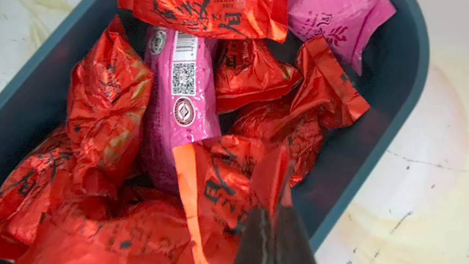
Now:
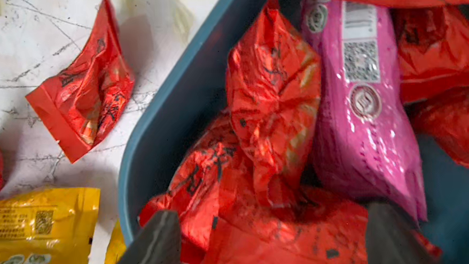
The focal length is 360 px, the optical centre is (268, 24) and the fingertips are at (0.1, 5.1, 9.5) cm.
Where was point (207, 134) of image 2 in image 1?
[47, 141]
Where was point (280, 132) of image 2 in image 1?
[103, 134]
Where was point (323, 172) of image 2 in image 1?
[154, 173]
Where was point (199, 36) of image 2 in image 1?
[42, 50]
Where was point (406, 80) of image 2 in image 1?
[223, 95]
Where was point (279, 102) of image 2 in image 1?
[111, 110]
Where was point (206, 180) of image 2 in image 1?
[40, 182]
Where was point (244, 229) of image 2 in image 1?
[57, 225]
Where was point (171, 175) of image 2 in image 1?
[4, 179]
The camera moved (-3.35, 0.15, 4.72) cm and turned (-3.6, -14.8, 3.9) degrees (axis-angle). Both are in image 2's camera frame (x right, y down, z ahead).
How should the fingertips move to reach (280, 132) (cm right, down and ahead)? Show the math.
Match in image 1: (103, 134)
Lens distortion: small
Without the rotation = (103, 134) rotated by (3.6, 14.8, -3.9) degrees = (214, 109)
Disparity in x = 214 - 280 = -66 px
Pixels from centre = 214 - 268 = -54 px
Depth = (focal length · move right - pixels from centre · move ahead) / disparity = (360 · (-3.35) - (-54) · 4.72) / (-66) = (-1206 - (-254.88)) / (-66) = -951.12 / (-66) = 14.4 cm
Right of the camera ≈ 0.5 cm
Down from the camera ≈ 4.1 cm
From the fingertips = (right, down, depth) - fingertips = (0.5, 4.1, 14.4) - (0.1, 5.1, 9.5) = (0.4, -1.0, 4.9) cm
Between the fingers? no
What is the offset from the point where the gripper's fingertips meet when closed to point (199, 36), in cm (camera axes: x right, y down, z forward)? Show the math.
Match in image 1: (42, 50)
Lens distortion: small
Without the rotation = (42, 50) rotated by (3.6, 14.8, -3.9) degrees = (157, 36)
Disparity in x = 157 - 199 = -42 px
Pixels from centre = 157 - 268 = -111 px
Depth = (focal length · move right - pixels from centre · move ahead) / disparity = (360 · (-3.35) - (-111) · 4.72) / (-42) = (-1206 - (-523.92)) / (-42) = -682.08 / (-42) = 16.2 cm
Right of the camera = (x - centre x) · depth / focal length = (199 - 268) · 16.2 / 360 = -3.1 cm
Down from the camera = (y - centre y) · depth / focal length = (36 - 24) · 16.2 / 360 = 0.5 cm
From the fingertips = (right, down, depth) - fingertips = (-3.1, 0.5, 16.2) - (0.1, 5.1, 9.5) = (-3.2, -4.6, 6.7) cm
Between the fingers? no
